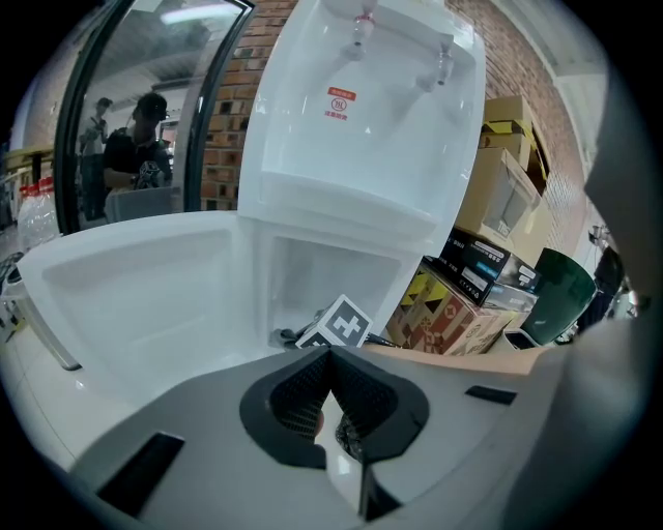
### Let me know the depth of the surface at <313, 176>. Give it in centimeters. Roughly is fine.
Around 19 centimeters.

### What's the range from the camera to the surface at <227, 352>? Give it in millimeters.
269 millimeters, roughly.

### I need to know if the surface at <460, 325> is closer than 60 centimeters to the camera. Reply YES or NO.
YES

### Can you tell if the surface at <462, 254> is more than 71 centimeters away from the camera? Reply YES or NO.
NO

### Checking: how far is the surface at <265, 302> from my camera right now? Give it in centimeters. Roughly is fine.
Estimated at 27 centimeters.

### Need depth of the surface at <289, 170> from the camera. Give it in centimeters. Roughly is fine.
That's 18 centimeters.

